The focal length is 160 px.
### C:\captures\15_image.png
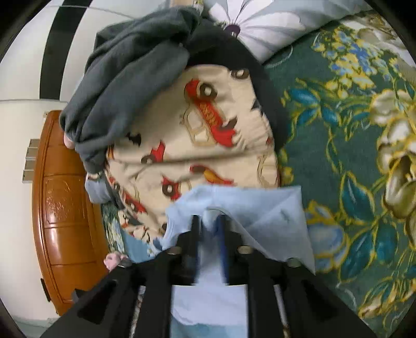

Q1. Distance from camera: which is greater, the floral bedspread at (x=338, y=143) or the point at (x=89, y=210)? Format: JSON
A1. {"value": "point at (x=89, y=210)"}

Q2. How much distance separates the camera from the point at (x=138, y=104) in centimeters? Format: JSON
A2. {"value_cm": 13.6}

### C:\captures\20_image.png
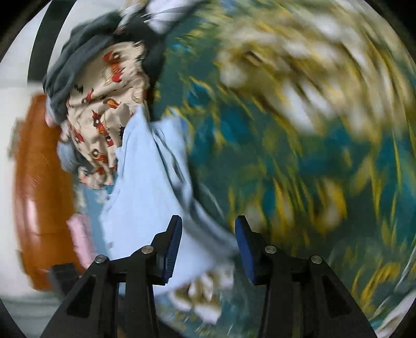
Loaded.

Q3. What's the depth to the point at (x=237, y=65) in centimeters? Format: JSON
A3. {"value_cm": 13.8}

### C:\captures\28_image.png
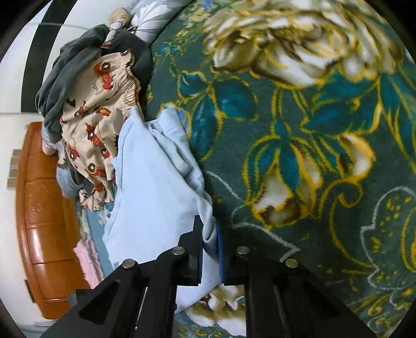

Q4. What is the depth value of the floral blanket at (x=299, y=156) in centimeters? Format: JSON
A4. {"value_cm": 9.8}

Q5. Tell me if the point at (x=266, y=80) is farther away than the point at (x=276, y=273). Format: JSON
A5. {"value": true}

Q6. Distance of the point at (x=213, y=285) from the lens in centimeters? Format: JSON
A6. {"value_cm": 14.0}

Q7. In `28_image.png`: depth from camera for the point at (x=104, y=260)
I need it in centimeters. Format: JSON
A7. {"value_cm": 47.5}

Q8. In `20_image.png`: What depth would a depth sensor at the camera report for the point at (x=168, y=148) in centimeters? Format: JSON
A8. {"value_cm": 17.6}

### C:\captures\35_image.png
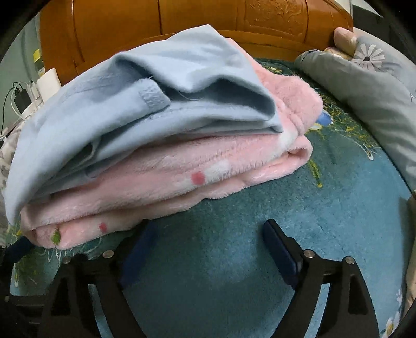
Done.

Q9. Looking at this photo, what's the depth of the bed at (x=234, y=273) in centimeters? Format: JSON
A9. {"value_cm": 8.6}

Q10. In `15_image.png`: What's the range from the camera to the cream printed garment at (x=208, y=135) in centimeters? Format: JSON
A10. {"value_cm": 16.6}

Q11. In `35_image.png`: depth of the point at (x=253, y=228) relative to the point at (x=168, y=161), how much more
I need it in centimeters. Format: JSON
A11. {"value_cm": 2.2}

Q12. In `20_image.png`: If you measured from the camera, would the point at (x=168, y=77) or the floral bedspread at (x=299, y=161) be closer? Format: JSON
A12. {"value": "floral bedspread at (x=299, y=161)"}

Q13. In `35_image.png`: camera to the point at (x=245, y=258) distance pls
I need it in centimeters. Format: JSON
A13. {"value_cm": 9.1}

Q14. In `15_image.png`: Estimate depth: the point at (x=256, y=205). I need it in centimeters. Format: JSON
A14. {"value_cm": 15.7}

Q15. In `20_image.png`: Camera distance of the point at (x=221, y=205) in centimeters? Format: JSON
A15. {"value_cm": 15.1}

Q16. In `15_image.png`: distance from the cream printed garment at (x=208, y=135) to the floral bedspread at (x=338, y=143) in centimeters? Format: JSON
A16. {"value_cm": 14.7}

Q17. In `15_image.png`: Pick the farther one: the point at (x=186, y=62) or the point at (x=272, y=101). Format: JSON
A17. {"value": "point at (x=272, y=101)"}

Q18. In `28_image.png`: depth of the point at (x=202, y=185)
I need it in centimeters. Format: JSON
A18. {"value_cm": 14.5}

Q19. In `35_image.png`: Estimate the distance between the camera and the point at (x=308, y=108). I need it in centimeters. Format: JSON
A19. {"value_cm": 9.4}

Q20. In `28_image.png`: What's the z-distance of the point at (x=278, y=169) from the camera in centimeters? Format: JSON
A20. {"value_cm": 10.8}

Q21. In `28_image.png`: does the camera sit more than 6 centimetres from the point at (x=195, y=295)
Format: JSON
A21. {"value": true}

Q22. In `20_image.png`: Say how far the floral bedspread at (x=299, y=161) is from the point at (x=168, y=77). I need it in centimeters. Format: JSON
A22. {"value_cm": 21.6}

